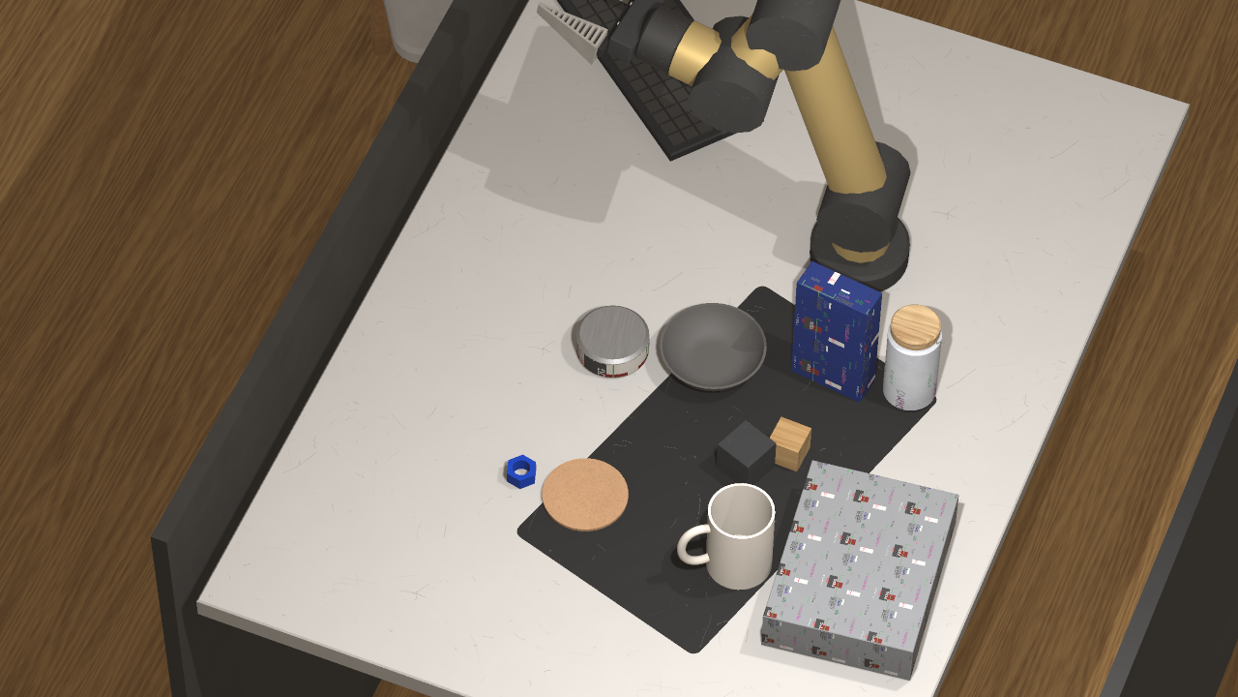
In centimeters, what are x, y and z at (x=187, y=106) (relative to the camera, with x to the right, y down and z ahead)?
(-63.1, -35.3, 679.9)

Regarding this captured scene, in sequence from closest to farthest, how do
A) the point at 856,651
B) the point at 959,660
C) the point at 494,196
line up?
the point at 856,651 < the point at 494,196 < the point at 959,660

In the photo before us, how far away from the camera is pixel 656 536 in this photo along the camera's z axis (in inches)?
207.97

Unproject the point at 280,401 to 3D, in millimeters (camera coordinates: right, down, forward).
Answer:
(-392, 61, 5372)

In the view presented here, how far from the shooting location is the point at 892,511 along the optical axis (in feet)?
17.167

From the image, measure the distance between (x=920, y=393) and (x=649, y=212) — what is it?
16.85 inches

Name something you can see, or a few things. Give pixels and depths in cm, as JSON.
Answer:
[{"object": "box", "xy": [836, 331], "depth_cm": 531.3}, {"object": "nut", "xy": [523, 465], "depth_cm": 533.1}]

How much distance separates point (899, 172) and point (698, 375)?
0.332 meters

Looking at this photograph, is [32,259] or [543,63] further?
[32,259]

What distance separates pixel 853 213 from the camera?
537.6 centimetres

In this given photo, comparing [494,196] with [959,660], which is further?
[959,660]

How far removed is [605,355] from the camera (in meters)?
5.390

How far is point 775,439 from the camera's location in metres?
5.316

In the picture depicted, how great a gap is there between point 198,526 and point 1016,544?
1518 millimetres

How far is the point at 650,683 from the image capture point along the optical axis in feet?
16.952

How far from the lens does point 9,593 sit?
6.296 metres

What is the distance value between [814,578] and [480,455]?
0.435 meters

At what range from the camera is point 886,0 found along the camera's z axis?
6927 millimetres
